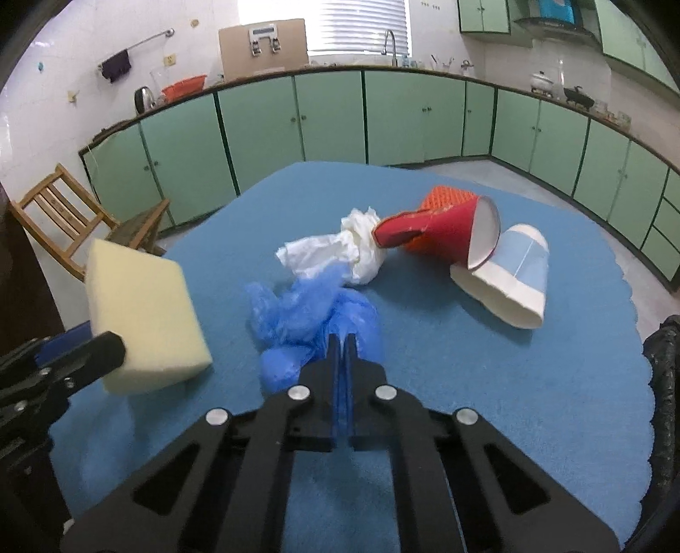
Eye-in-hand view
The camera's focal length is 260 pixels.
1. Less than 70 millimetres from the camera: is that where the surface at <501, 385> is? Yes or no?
No.
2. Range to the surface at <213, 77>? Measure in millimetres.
1187
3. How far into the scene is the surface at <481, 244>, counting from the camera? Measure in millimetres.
167
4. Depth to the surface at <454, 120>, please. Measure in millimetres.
1615
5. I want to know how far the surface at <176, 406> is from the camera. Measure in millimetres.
136
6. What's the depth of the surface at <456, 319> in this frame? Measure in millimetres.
179
